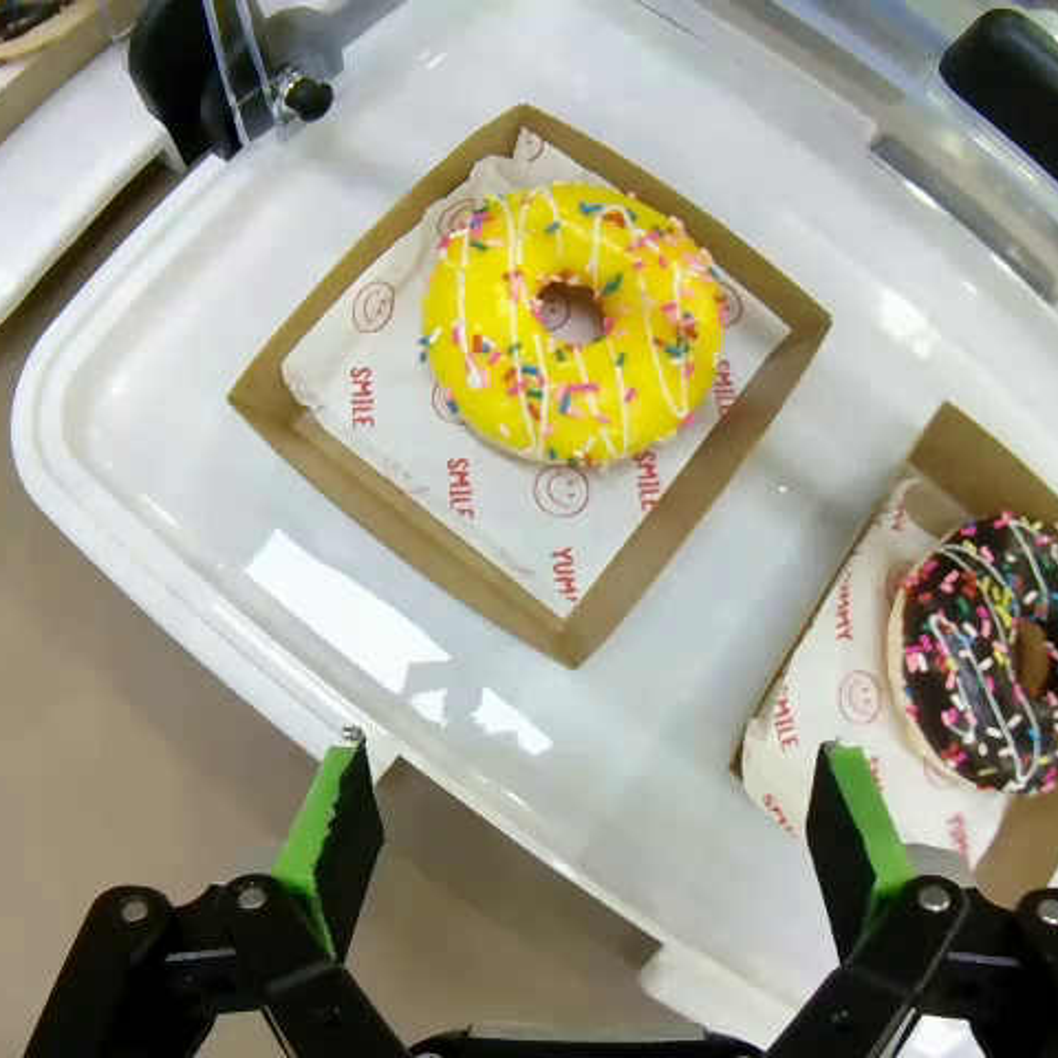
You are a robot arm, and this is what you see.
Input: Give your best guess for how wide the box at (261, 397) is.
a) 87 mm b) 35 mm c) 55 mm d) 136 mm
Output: d
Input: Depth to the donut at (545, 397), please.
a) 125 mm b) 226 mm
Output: b
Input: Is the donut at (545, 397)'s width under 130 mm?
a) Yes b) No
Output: a
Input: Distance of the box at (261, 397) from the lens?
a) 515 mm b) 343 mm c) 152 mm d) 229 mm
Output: d
